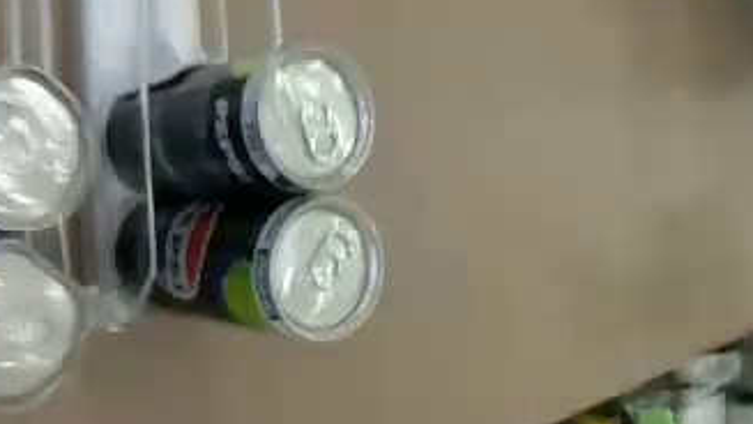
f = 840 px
The true width of the green-banded can at (293, 268) is 46mm.
The camera's distance to the black can at (282, 127) comes out to 300mm.
